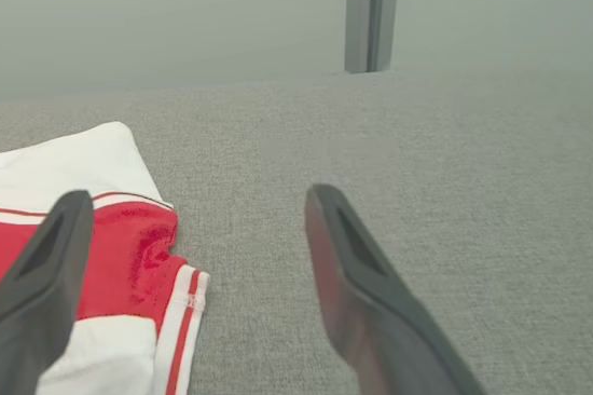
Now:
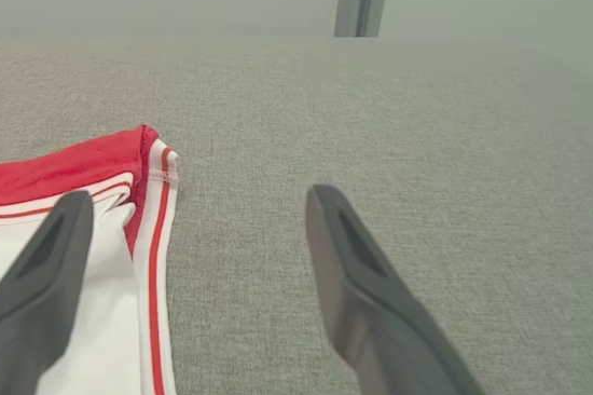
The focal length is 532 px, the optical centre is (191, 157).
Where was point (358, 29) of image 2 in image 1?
[369, 57]
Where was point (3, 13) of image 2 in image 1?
[6, 71]
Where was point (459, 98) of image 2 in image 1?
[495, 137]
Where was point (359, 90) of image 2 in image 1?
[384, 135]
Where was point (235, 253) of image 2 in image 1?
[270, 351]
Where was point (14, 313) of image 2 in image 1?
on the gripper
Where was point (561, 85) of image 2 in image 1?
out of view
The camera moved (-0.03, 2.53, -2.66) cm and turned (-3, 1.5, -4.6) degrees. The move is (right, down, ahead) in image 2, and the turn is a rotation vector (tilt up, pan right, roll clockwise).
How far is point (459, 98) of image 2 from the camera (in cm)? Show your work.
Match in image 1: (495, 137)
Lens distortion: small
With the camera's turn undone = (495, 137) rotated by (3, -1.5, 4.6) degrees = (479, 133)
Parallax in y = 133 − 98 = 35 px
Pixels from centre = 133 − 157 = -24 px
Depth = (focal length × move down − pixels from centre × move ahead) / parallax = (532 × 2.53 − (-24) × (-2.66)) / 35 = (1345.96 − 63.84) / 35 = 1282.12 / 35 = 36.6 cm
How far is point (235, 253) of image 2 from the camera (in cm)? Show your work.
Match in image 1: (270, 351)
Lens distortion: small
With the camera's turn undone = (270, 351) rotated by (3, -1.5, 4.6) degrees = (240, 324)
Parallax in y = 324 − 253 = 71 px
Pixels from centre = 324 − 157 = 167 px
Depth = (focal length × move down − pixels from centre × move ahead) / parallax = (532 × 2.53 − 167 × (-2.66)) / 71 = (1345.96 − (-444.22)) / 71 = 1790.18 / 71 = 25.2 cm
